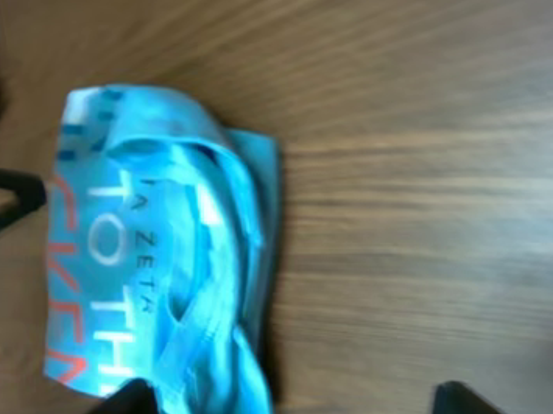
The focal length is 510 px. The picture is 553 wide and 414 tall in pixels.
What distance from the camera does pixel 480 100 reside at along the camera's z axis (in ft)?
0.878

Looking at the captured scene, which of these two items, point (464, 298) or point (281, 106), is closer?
point (464, 298)

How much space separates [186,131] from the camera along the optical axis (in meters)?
0.305

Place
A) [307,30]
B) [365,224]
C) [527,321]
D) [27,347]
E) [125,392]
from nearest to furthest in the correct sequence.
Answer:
[125,392] < [527,321] < [365,224] < [307,30] < [27,347]

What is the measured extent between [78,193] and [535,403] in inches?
12.81

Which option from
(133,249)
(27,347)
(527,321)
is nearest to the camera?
(527,321)

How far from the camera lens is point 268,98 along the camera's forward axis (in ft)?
1.126

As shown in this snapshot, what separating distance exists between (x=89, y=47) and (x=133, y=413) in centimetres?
43.3

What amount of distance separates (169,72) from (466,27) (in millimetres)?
223

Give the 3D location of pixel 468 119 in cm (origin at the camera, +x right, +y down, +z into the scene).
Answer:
(10.4, -4.7, 27.1)

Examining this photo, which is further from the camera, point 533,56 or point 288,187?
point 288,187

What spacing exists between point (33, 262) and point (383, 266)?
0.348 meters

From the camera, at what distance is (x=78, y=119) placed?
0.389m

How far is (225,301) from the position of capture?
12.03 inches

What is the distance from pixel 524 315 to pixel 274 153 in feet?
0.573

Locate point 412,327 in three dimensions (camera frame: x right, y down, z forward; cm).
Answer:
(7.6, 6.8, 28.0)

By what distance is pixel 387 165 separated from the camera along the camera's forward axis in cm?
29.4

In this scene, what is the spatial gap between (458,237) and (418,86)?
88mm

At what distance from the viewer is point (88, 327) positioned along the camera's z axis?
380mm

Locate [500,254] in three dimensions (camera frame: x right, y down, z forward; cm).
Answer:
(11.6, 2.5, 25.7)

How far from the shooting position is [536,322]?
0.246 m

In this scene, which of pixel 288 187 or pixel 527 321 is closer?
pixel 527 321

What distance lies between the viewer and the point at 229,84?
1.190 feet
